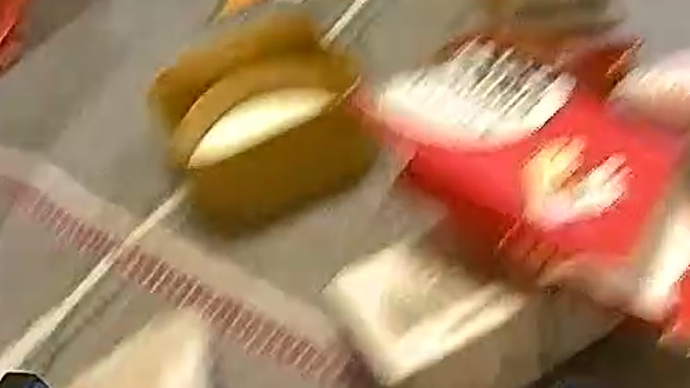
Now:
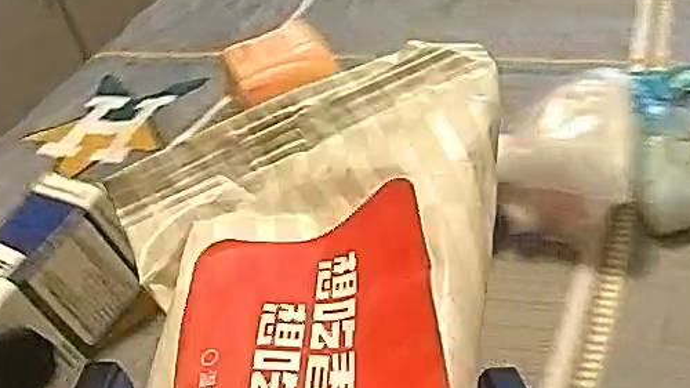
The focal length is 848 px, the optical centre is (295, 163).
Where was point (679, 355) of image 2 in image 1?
out of view
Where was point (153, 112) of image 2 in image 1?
out of view
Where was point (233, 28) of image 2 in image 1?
out of view
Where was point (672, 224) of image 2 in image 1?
out of view
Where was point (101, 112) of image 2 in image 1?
out of view
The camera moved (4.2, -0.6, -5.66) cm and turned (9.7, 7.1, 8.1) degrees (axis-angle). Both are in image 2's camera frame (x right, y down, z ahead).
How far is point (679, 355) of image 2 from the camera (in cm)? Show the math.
In image 1: out of view, so can't triangulate
Depth by eye ≈ 23.9 cm
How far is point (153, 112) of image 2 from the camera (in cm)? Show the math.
In image 1: out of view, so can't triangulate
Depth by eye ≈ 45.5 cm
